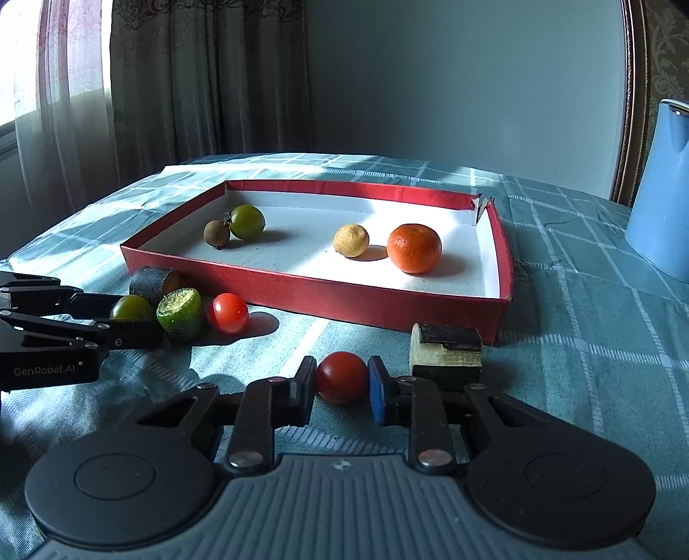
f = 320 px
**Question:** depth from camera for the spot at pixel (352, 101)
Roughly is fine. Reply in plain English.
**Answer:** Close to 113 cm.

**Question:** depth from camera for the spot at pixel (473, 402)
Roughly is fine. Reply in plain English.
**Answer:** Close to 8 cm.

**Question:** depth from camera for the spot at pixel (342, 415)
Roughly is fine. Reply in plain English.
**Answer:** Close to 14 cm.

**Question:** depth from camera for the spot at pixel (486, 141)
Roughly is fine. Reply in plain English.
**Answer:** Close to 92 cm.

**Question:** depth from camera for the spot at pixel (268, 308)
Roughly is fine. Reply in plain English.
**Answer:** Close to 22 cm.

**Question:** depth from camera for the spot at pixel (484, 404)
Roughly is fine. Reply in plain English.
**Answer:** Close to 8 cm.

